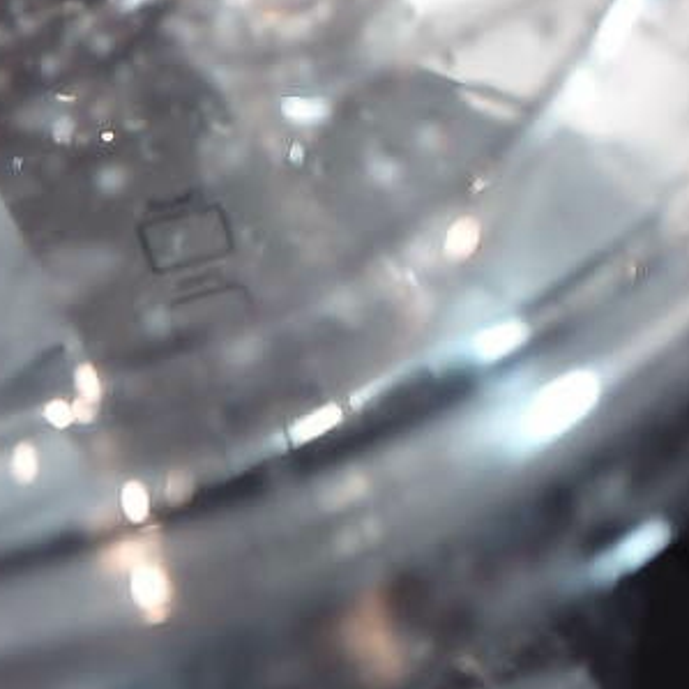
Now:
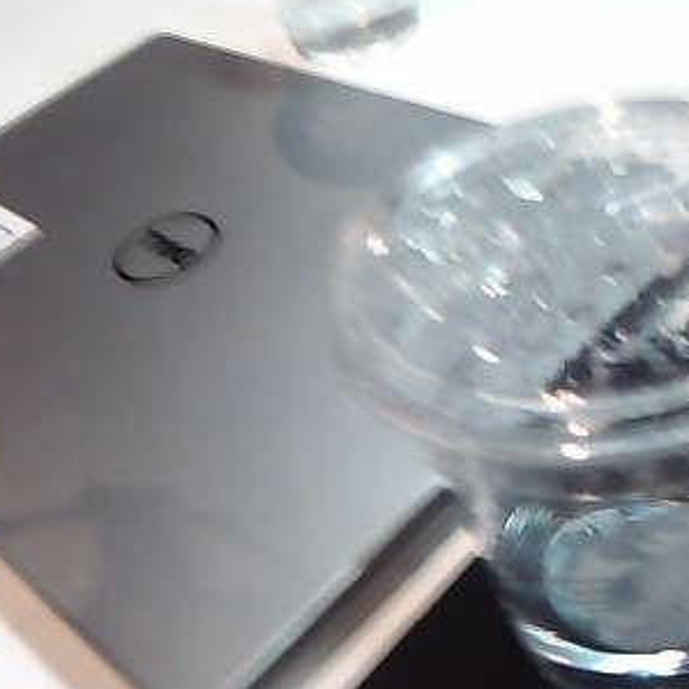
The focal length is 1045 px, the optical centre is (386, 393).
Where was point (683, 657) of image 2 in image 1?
out of view
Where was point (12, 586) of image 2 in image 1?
out of view
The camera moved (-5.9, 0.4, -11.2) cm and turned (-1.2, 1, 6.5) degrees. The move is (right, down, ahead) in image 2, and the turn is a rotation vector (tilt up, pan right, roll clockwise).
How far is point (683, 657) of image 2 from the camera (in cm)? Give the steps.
Match in image 1: out of view, so can't triangulate
Estimated depth ≈ 20.8 cm
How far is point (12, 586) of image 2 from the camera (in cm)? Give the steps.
Match in image 1: out of view, so can't triangulate
Estimated depth ≈ 30.8 cm
